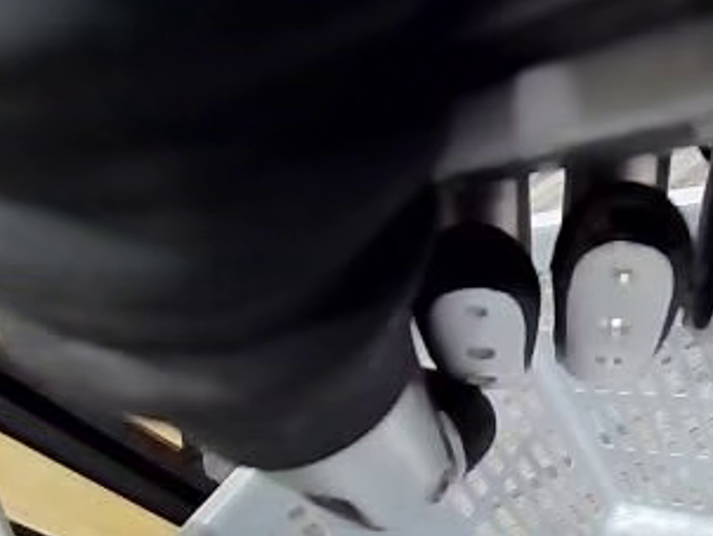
camera depth of the spot at pixel (249, 504)	24.5 centimeters
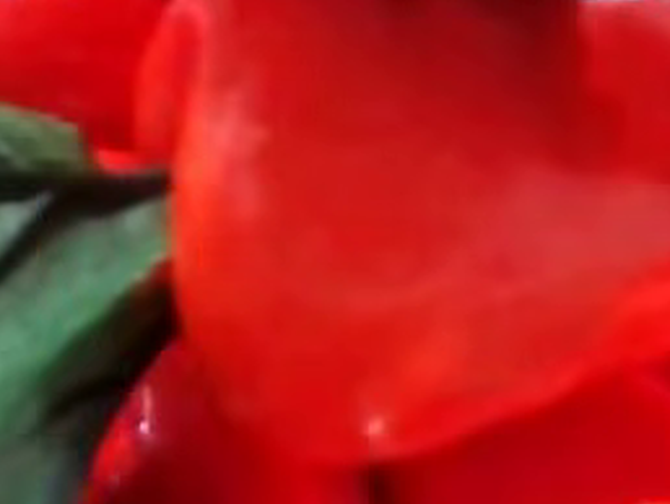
camera depth of the spot at pixel (312, 258)	7.3 centimeters
